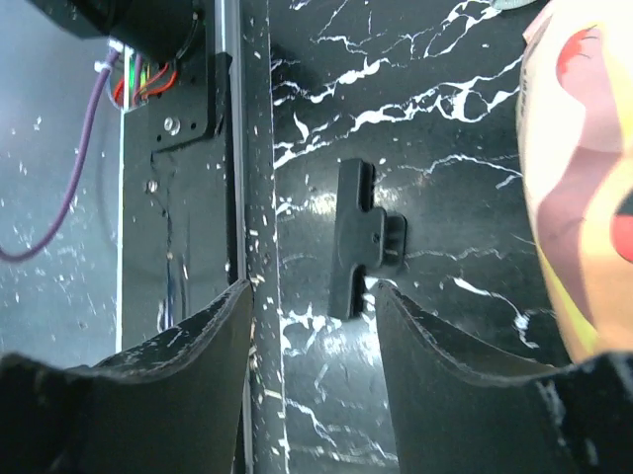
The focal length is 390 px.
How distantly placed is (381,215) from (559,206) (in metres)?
0.11

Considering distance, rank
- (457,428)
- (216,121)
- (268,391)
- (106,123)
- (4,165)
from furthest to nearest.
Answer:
(4,165) > (106,123) > (216,121) > (268,391) > (457,428)

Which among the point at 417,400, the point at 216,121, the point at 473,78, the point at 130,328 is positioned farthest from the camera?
the point at 130,328

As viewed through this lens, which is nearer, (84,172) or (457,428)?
(457,428)

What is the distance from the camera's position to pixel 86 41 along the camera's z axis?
0.41 m

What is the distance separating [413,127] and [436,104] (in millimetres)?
19

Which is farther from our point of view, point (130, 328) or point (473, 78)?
point (130, 328)

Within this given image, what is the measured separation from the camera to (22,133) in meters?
0.46

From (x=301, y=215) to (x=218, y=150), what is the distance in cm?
9.6

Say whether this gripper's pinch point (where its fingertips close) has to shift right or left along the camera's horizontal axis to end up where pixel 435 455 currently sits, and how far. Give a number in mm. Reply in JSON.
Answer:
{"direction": "right", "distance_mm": 24}

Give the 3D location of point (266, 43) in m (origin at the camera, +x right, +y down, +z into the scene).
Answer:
(-0.042, -0.154, 0.300)

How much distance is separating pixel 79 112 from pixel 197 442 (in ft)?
1.44

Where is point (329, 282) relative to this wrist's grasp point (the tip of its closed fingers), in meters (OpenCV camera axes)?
(0.008, 0.007, 0.099)

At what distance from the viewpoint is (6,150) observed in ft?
1.56

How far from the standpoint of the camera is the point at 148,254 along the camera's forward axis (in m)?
0.33

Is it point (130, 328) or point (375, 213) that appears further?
point (130, 328)

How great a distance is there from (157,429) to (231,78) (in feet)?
1.00

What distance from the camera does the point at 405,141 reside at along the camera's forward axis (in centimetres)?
23.7

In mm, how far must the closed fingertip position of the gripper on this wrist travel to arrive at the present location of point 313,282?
109

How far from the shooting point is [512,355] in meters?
0.08

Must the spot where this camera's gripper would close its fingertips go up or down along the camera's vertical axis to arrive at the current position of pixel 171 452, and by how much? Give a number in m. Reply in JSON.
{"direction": "down", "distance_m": 0.018}

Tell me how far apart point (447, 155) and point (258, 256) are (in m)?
0.15

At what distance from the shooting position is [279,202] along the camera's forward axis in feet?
0.91

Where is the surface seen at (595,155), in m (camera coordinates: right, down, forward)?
(0.079, -0.025, 0.109)

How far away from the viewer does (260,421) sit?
27.2cm

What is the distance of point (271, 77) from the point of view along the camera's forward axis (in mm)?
292

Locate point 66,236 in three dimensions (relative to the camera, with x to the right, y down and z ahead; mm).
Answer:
(-260, -5, 393)
